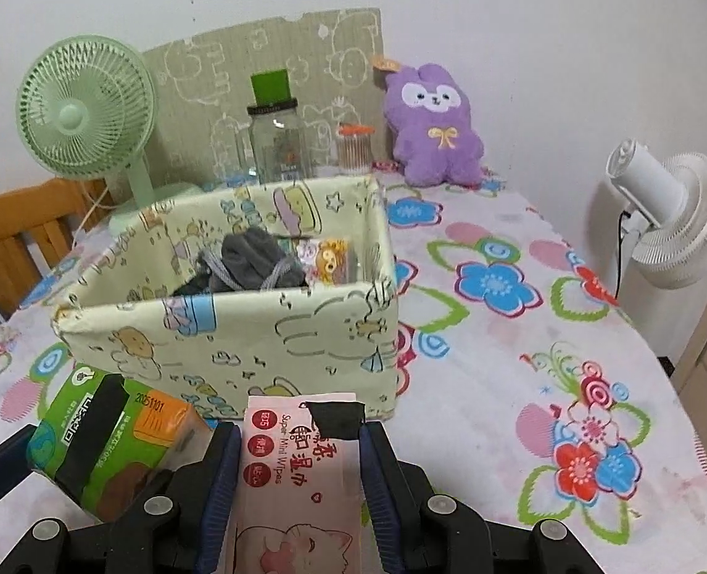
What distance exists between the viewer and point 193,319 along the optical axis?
16.2 cm

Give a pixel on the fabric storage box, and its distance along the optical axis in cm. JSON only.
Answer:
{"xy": [228, 341], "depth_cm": 17.2}

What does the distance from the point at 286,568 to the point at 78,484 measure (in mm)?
80

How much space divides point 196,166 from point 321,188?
0.469 metres

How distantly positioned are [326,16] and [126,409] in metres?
0.637

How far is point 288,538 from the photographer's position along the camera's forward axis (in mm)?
89

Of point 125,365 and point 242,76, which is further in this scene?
point 242,76

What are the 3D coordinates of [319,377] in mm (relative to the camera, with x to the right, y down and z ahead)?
(-17, 46, 190)

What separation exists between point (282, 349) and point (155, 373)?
74 millimetres

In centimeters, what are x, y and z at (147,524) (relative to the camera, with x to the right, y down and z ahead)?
(-4.1, 4.8, 5.8)

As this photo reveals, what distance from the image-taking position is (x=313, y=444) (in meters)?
0.113

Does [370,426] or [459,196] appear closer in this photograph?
[370,426]

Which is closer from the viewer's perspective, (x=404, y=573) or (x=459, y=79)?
(x=404, y=573)

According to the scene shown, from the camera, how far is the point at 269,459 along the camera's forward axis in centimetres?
10.8

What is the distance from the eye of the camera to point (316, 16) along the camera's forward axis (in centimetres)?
51.1

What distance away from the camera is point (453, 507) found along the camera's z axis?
0.072 m

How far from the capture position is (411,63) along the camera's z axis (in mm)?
565

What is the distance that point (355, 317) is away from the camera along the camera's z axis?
0.168 metres

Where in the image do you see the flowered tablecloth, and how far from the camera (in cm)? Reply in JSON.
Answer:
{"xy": [580, 359], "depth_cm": 24.6}
